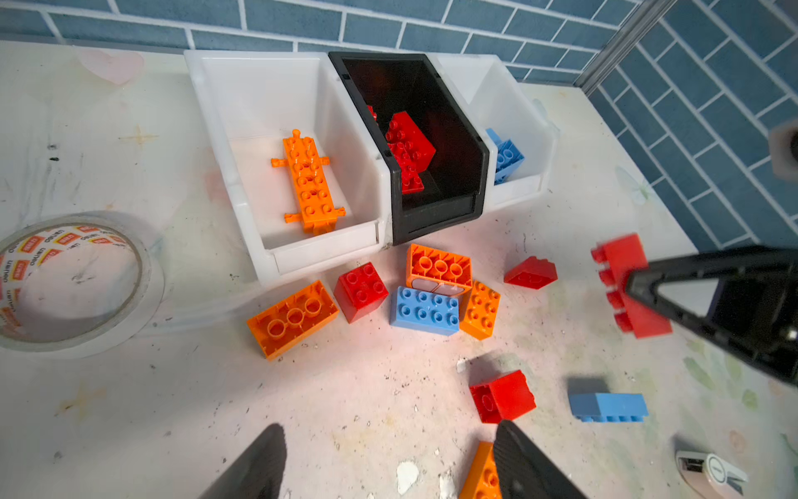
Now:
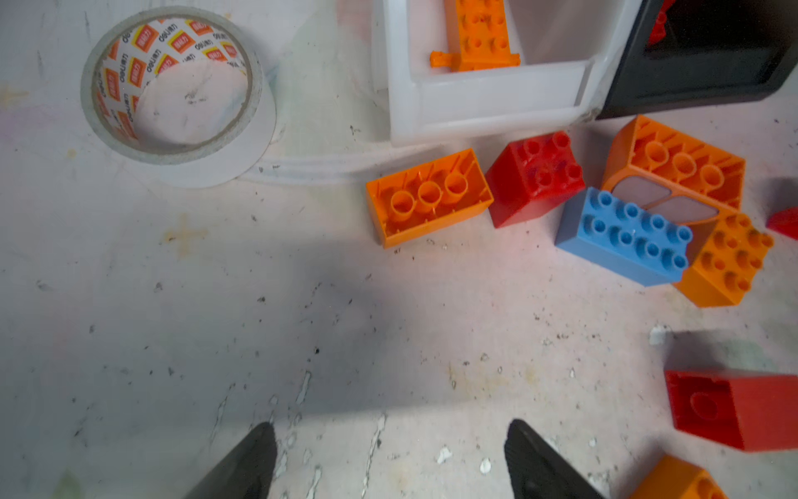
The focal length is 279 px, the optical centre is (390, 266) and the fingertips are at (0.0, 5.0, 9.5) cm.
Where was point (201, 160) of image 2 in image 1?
[99, 337]
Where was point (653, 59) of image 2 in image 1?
[410, 213]
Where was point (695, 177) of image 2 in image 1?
[448, 272]
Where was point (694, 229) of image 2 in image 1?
[459, 298]
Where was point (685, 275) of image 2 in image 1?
[461, 326]
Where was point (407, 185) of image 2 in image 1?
[278, 312]
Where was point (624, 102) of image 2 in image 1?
[403, 236]
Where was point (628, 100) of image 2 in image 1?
[405, 235]
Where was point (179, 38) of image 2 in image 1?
[65, 236]
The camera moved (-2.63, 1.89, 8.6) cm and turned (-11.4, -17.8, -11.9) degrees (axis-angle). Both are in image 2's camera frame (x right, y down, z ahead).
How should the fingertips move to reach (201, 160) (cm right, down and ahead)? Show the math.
In image 1: (99, 337)
Lens distortion: small, but non-square pixels can throw off triangulation
Estimated depth ≈ 14.5 cm
Right of the camera ≈ -9.8 cm
Down from the camera ≈ -5.2 cm
Offset = (right, down, depth) − fingertips = (-9.8, -5.2, 14.5) − (0.0, 5.0, 9.5) = (-9.8, -10.2, 5.0) cm
Between the fingers? no
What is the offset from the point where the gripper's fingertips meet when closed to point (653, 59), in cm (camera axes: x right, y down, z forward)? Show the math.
In image 1: (410, 213)
Lens distortion: small
With the camera's turn undone = (410, 213) rotated by (11.4, 17.8, 11.9) degrees = (525, 161)
Shift in x = 525 − 653 = -128 px
Pixels from centre = 525 − 390 = 135 px
Depth = (focal length × move right − pixels from centre × move ahead) / shift = (279 × (-2.63) − 135 × 8.6) / (-128) = (-733.77 − 1161) / (-128) = -1894.77 / (-128) = 14.8 cm
Right of the camera ≈ 13.9 cm
Down from the camera ≈ -10.3 cm
Offset = (right, down, depth) − fingertips = (13.9, -10.3, 14.8) − (0.0, 5.0, 9.5) = (13.9, -15.3, 5.3) cm
Between the fingers? no
